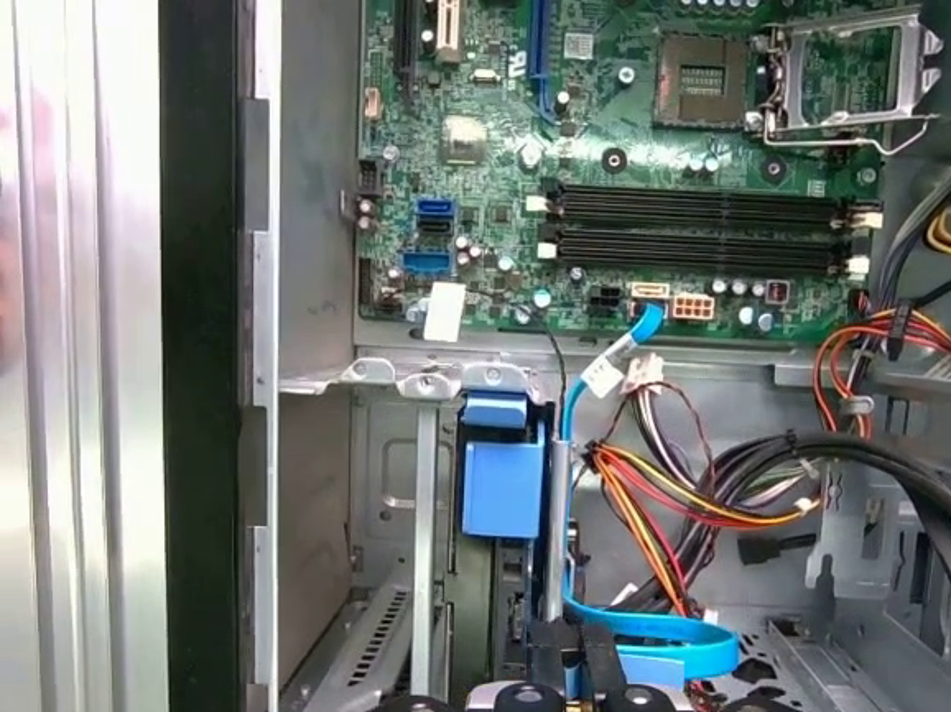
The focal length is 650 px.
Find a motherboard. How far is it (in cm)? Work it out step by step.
Location: (565, 160)
Edge pixels: (358, 165), (879, 172)
Span in the image = sqrt((879 - 358)^2 + (172 - 165)^2) = 521 px
True span: about 24.7 cm
Depth = focal length * true span / span in the image = 650 * 24.7 / 521 = 30.8 cm
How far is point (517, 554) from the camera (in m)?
0.191
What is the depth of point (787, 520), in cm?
27.4
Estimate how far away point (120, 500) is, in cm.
35.0
